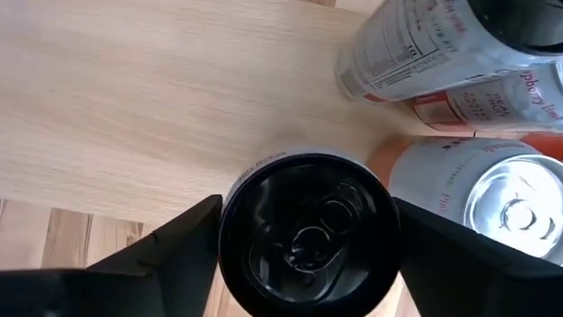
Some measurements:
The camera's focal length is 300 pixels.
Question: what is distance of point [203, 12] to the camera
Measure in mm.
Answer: 230 mm

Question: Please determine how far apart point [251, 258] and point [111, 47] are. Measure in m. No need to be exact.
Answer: 0.22 m

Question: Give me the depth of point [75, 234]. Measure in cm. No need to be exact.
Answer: 29 cm

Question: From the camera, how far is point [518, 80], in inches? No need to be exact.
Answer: 5 in

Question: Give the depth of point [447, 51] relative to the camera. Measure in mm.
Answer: 100 mm

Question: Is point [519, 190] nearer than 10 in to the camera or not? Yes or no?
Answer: yes

